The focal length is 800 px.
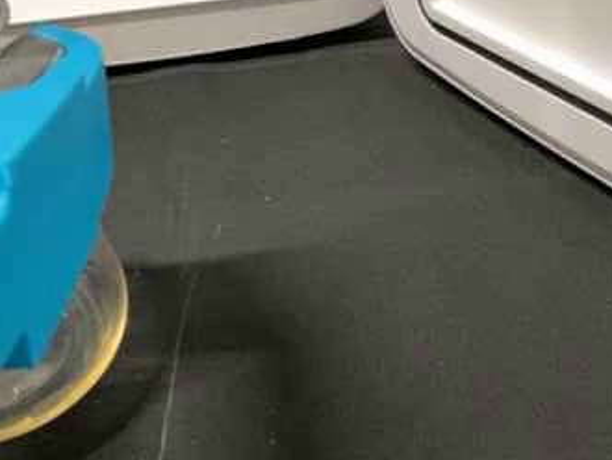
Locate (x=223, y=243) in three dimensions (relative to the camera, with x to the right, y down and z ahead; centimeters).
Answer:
(-2.8, 0.5, 27.0)

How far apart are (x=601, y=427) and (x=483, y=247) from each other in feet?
0.227

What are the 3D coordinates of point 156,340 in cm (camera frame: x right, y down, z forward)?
(-4.5, 3.3, 24.0)

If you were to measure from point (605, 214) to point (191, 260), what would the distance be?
0.136 metres

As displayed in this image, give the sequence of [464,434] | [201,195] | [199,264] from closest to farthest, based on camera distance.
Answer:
[464,434]
[199,264]
[201,195]

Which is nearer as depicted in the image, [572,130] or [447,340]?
[447,340]

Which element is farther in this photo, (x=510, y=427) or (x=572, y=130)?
(x=572, y=130)

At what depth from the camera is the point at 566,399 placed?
0.718 ft

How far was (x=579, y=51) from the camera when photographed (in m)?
0.266

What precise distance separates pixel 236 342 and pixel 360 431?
0.046 metres

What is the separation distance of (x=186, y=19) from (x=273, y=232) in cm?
12.7

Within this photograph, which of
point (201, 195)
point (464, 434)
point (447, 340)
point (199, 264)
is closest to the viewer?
point (464, 434)

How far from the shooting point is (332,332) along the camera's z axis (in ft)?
0.785

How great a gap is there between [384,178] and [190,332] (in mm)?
94

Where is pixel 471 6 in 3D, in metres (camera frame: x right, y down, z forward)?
(0.061, -0.083, 0.300)

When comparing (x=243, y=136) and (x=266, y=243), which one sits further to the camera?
(x=243, y=136)

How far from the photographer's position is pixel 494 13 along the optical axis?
0.291 meters

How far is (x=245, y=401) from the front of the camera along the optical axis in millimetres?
223

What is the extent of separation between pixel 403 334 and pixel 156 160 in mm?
124

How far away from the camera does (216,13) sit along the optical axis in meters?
0.347

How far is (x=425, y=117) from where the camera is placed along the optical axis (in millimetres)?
318

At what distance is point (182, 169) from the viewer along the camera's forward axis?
30.2cm

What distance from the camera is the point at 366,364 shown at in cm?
23.0
